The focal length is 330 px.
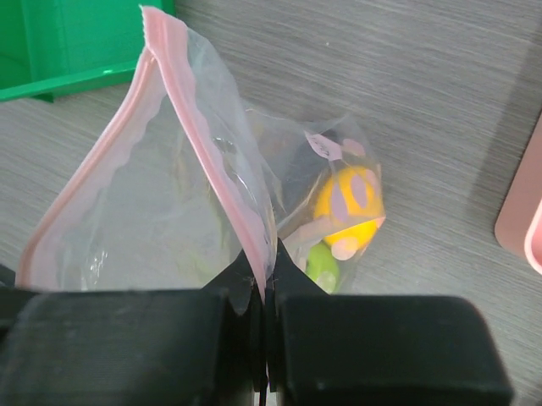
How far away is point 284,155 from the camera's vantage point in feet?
1.295

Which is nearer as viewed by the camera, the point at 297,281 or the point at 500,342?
the point at 297,281

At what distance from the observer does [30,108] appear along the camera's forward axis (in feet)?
1.492

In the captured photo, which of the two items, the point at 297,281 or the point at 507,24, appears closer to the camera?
the point at 297,281

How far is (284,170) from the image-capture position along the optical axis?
0.394m

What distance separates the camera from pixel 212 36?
0.397m

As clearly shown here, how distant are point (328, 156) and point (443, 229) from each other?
150mm

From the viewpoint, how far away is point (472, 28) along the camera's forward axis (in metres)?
0.339

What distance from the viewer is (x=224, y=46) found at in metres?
0.395

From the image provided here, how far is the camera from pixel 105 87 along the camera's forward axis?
429 millimetres

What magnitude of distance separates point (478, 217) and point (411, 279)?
0.096 metres

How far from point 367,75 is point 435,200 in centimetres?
15.5

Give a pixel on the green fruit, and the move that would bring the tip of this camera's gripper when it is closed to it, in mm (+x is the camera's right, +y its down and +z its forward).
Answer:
(322, 266), offset (57, 52, 210)

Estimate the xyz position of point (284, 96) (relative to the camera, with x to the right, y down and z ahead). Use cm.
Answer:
(1.5, -12.2, 38.3)

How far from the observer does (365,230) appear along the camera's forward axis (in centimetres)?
35.8

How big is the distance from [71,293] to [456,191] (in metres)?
0.384

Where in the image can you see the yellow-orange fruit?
(349, 203)

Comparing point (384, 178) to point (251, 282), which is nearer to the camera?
point (251, 282)

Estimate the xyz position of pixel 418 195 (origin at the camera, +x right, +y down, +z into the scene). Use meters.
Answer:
(0.159, -0.007, 0.358)

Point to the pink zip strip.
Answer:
(240, 215)
